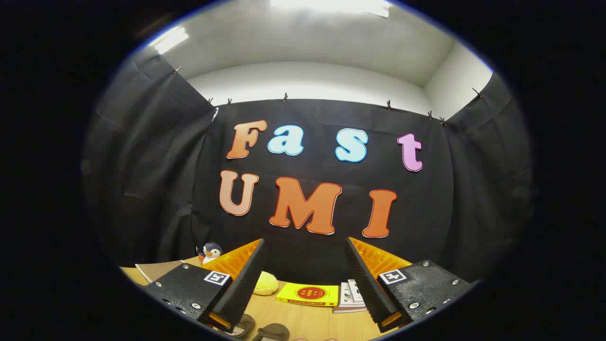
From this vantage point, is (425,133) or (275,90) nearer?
(425,133)

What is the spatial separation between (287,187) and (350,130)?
542mm

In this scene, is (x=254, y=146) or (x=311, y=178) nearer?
(x=311, y=178)

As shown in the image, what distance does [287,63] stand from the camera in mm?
1463

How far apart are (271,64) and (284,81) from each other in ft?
2.188

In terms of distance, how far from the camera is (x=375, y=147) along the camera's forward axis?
0.833 meters

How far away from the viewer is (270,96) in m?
1.258

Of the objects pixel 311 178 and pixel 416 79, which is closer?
pixel 311 178

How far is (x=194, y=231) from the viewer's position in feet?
2.854

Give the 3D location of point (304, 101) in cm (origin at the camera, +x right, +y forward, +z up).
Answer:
(-2.4, 101.1, 62.7)

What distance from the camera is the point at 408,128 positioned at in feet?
2.723

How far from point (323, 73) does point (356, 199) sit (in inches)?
59.32

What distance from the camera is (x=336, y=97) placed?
3.864 ft

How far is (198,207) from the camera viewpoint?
36.93 inches

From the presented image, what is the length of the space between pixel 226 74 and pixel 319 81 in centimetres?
161.1

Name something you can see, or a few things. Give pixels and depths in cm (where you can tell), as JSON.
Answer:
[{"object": "yellow book", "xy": [307, 294]}, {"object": "wooden table", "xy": [303, 320]}, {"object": "small penguin toy", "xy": [210, 252], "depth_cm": 55.0}, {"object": "brown notebook", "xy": [154, 270]}]

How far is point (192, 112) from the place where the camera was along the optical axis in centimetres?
91.9

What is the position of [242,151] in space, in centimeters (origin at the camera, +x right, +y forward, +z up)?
(-45.0, 98.6, 19.5)
